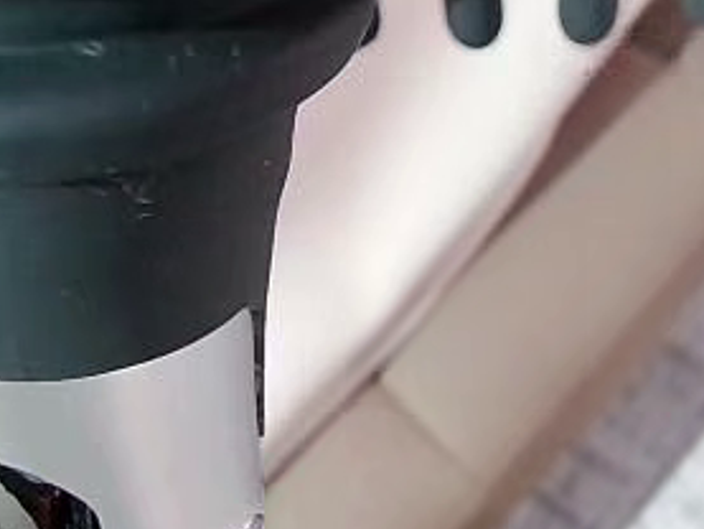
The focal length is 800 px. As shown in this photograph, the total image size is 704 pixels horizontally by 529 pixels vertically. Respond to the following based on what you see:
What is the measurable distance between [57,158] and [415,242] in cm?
29.6

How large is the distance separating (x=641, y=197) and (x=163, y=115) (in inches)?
13.71

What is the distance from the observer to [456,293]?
365 millimetres

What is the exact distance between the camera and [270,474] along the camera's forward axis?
1.176 feet

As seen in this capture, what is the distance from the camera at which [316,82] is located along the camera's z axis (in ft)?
0.211

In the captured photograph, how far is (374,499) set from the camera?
1.159ft

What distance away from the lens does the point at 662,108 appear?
37.2cm

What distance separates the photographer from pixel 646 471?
1.801 ft

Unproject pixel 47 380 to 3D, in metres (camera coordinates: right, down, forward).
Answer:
(-0.021, 0.008, 0.061)

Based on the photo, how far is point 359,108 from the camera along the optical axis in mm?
314

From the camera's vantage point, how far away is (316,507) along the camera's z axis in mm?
354

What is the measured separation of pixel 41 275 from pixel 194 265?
0.010m

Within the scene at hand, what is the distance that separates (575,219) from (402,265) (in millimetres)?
88

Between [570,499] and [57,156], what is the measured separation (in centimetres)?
56.6

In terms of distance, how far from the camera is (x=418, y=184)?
0.331 m

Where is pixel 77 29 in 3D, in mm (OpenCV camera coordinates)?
(-16, -14, 51)

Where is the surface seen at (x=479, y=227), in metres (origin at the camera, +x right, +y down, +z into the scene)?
(0.060, -0.017, 0.363)
